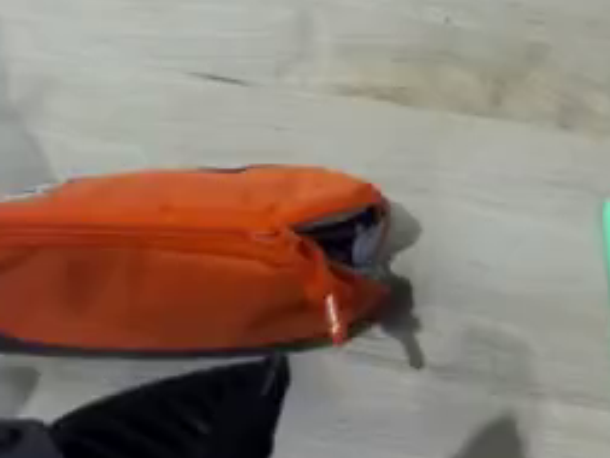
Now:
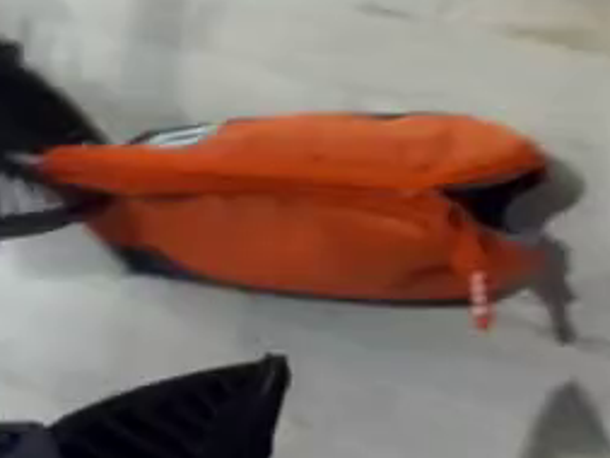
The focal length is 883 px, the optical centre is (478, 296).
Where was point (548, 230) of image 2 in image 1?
[391, 268]
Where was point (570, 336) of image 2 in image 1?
[419, 365]
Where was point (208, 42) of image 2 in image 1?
[42, 113]
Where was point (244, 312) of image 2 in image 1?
[94, 373]
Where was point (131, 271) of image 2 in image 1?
out of view
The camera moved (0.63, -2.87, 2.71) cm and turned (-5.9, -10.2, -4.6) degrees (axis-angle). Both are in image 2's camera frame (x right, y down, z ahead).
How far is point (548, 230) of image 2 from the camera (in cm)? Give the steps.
Match in image 1: (391, 268)
Lens distortion: small
With the camera's turn undone = (391, 268) rotated by (5.9, 10.2, 4.6) degrees = (555, 176)
Disparity in y = 176 − 230 = -54 px
Pixels from centre = 176 − 296 = -120 px
Depth = (focal length × move down − pixels from centre × move ahead) / disparity = (883 × (-2.87) − (-120) × 2.71) / (-54) = (-2534.21 − (-325.2)) / (-54) = -2209.01 / (-54) = 40.9 cm
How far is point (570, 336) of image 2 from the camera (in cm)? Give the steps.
Match in image 1: (419, 365)
Lens distortion: small
With the camera's turn undone = (419, 365) rotated by (5.9, 10.2, 4.6) degrees = (575, 275)
Disparity in y = 275 − 336 = -61 px
Pixels from centre = 275 − 296 = -21 px
Depth = (focal length × move down − pixels from centre × move ahead) / disparity = (883 × (-2.87) − (-21) × 2.71) / (-61) = (-2534.21 − (-56.91)) / (-61) = -2477.3 / (-61) = 40.6 cm
